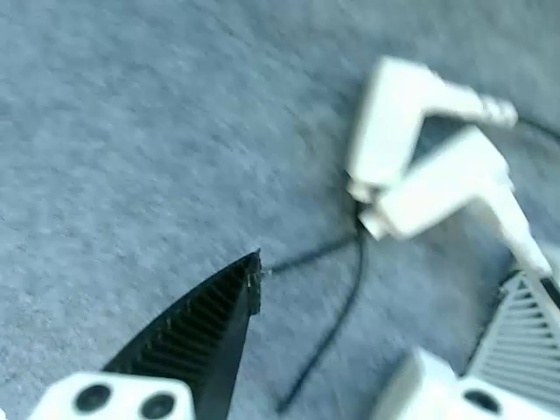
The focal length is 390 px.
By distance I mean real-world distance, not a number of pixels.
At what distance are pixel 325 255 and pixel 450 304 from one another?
6.2cm

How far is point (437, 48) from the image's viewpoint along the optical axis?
0.175 m

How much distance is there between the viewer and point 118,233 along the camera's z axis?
0.205 metres

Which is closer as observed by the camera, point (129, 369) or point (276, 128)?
point (129, 369)

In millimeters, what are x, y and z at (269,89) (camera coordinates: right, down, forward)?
(-4, -57, 187)

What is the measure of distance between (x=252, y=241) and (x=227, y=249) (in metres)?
0.013

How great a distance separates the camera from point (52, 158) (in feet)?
0.672

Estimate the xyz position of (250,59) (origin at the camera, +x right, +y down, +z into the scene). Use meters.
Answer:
(-0.013, -0.072, 0.187)

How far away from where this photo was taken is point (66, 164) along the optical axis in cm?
20.4

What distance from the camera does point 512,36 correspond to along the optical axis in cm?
17.0

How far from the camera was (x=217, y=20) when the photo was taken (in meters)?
0.187

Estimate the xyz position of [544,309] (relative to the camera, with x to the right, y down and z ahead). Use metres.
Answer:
(0.121, 0.045, 0.181)

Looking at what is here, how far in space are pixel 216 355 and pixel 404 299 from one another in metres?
0.124

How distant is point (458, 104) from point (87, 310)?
0.673 feet

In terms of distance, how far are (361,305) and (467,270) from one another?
0.168 ft

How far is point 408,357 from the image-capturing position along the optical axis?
193 millimetres

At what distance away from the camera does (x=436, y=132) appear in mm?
180

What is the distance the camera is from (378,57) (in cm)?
17.9

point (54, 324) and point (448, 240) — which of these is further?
point (54, 324)

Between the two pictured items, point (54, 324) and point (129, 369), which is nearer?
point (129, 369)

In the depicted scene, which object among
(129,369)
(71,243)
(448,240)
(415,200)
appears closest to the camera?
(129,369)

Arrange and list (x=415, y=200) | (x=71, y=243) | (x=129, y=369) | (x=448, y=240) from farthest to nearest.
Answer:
(x=71, y=243), (x=448, y=240), (x=415, y=200), (x=129, y=369)

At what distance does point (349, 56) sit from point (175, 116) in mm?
87
